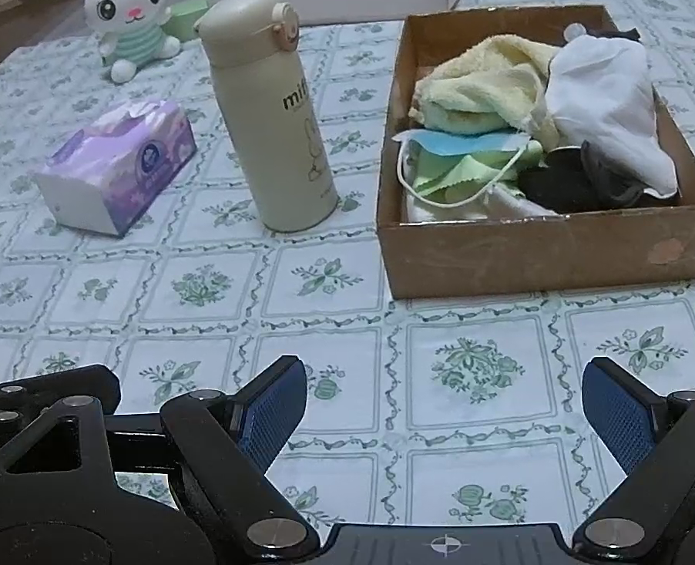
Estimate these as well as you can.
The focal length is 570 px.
The depth at the purple tissue pack at pixel 119,166 is forty-seven centimetres.
The depth at the white plush rabbit at pixel 127,12 is sixty-eight centimetres.
The depth at the brown cardboard box at pixel 547,255 is thirty-five centimetres.
The depth at the white cloth at pixel 609,105 is thirty-nine centimetres.
The depth at the cream bottle at pixel 273,112 is thirty-nine centimetres.
